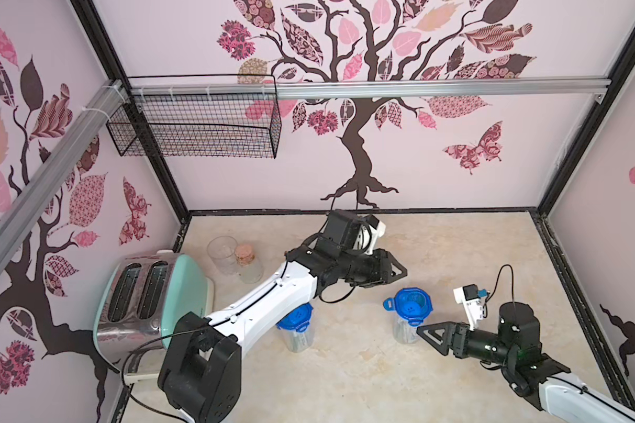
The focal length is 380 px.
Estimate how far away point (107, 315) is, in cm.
79.3
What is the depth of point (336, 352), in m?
0.933
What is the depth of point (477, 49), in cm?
89.8
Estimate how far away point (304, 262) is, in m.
0.621
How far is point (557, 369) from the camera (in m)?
0.631
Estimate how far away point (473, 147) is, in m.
1.129
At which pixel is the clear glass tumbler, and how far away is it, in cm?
(222, 249), 109.3 cm
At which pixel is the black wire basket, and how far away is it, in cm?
(252, 125), 82.1 cm
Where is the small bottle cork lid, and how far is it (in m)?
(251, 271), 1.051 m
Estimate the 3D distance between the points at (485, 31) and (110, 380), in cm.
117.6
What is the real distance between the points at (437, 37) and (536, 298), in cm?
71.2
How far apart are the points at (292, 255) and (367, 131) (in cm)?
57.3
